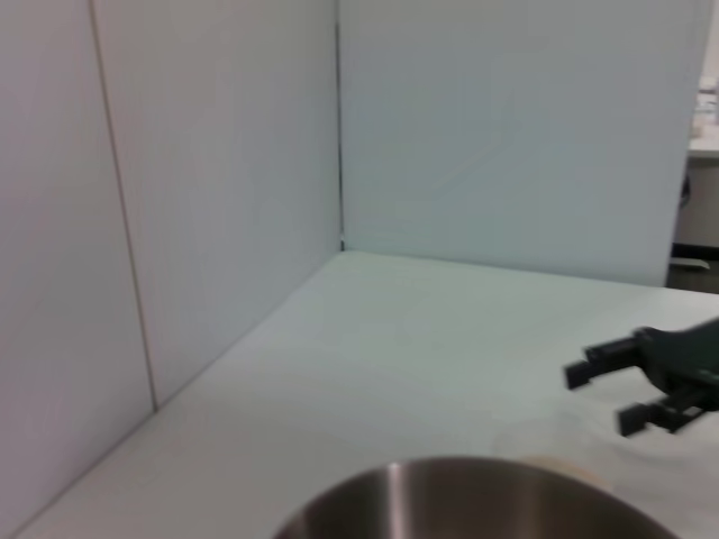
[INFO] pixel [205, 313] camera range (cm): 63.1
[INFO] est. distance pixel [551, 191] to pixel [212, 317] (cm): 40.8
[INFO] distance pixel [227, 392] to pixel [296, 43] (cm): 36.7
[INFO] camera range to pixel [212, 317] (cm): 64.4
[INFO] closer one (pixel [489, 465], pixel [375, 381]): pixel [489, 465]
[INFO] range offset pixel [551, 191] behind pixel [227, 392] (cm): 17.5
